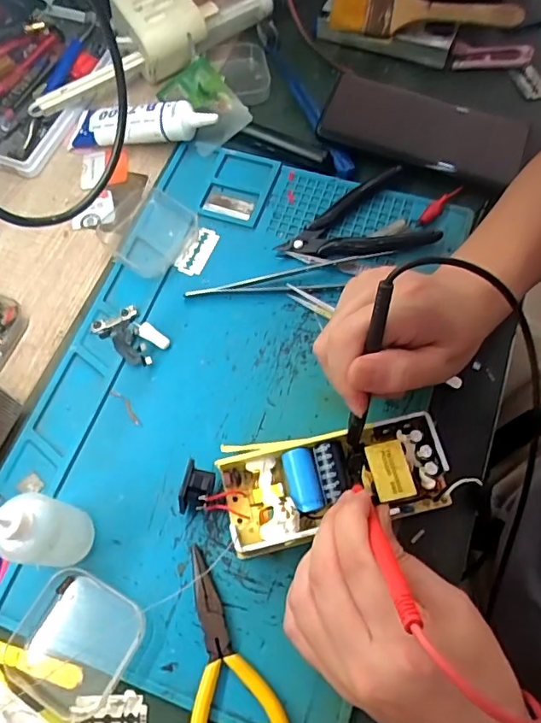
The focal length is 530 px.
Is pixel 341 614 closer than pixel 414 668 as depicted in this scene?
No

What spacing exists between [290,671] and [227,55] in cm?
48.3

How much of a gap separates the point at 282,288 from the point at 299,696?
255mm

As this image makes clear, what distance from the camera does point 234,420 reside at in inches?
13.91

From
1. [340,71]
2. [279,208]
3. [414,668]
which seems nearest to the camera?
[414,668]

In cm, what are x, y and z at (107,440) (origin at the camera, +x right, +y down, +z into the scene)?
(-10.8, 5.2, 34.8)

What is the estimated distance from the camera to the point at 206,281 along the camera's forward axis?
39.0 cm

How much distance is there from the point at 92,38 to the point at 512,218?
0.42m

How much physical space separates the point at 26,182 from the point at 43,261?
3.43 inches

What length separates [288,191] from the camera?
1.398ft

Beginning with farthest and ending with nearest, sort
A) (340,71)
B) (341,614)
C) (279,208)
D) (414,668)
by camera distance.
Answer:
(340,71), (279,208), (341,614), (414,668)

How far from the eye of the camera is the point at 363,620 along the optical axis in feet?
0.78

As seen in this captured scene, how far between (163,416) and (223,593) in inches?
4.62

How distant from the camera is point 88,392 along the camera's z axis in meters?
0.36

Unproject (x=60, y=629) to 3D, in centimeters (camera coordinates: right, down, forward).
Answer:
(-12.1, 15.4, 30.2)

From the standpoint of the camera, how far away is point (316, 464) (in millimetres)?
317

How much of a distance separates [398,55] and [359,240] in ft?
0.69

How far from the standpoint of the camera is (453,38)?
45.4 cm

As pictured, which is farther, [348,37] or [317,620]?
[348,37]

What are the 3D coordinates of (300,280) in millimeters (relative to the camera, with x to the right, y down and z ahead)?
(22, -60, 390)

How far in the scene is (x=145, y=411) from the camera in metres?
0.35

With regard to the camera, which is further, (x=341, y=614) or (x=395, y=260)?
(x=395, y=260)

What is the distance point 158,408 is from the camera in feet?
1.17
